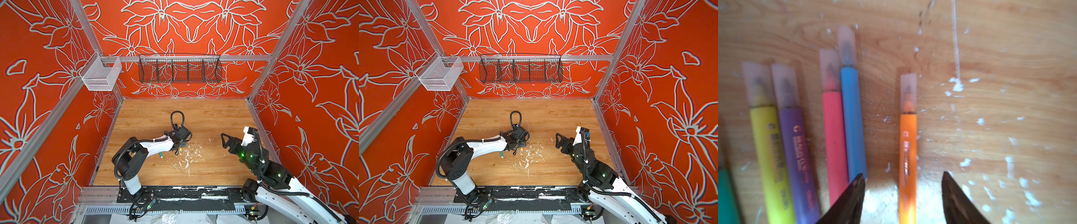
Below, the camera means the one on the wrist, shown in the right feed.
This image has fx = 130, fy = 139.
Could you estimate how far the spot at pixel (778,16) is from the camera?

around 0.120 meters

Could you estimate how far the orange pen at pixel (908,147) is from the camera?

around 0.114 meters

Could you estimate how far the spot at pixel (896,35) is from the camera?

around 0.133 meters

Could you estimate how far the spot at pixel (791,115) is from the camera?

around 0.106 meters

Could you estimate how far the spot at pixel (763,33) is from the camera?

around 0.117 meters

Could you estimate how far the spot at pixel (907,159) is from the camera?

around 0.113 meters

